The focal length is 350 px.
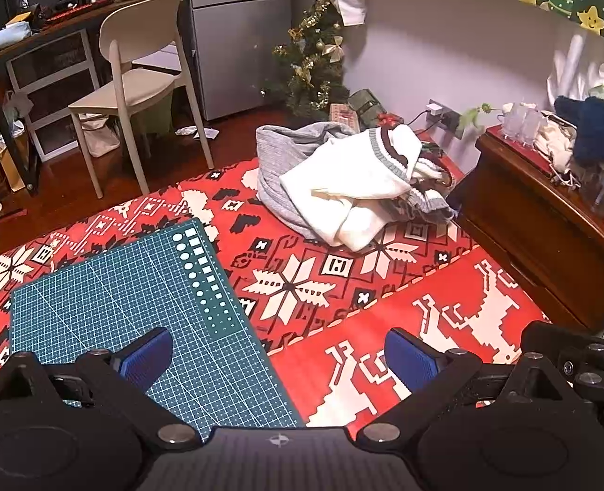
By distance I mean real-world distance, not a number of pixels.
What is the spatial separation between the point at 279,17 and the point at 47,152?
1419 millimetres

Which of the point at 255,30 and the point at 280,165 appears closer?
the point at 280,165

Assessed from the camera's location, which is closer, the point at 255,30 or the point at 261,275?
the point at 261,275

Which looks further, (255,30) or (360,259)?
(255,30)

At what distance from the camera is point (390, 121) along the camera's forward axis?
1301mm

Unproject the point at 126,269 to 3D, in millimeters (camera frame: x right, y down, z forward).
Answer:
(-218, 29, 394)

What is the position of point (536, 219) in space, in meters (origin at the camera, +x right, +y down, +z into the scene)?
(0.518, -0.059, 0.642)

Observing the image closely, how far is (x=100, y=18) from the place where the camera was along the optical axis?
3.860 ft

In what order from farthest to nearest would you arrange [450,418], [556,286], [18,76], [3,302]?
[18,76] > [556,286] > [3,302] > [450,418]

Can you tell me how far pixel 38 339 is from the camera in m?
0.314

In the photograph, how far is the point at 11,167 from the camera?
1.221m

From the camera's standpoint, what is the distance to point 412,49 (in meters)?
1.116

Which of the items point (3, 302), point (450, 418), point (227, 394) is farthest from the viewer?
point (3, 302)

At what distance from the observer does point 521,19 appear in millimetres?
694

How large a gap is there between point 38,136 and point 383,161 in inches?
73.42

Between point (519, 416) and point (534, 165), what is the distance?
29.18 inches

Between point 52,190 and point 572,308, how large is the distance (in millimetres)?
1955

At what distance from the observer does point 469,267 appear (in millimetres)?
413

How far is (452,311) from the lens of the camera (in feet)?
1.206

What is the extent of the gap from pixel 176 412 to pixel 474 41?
1213 millimetres

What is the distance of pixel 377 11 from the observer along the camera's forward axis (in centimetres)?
113.6

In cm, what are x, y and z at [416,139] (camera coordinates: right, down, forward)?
(14.6, -13.3, 40.9)

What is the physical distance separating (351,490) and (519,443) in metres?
0.034
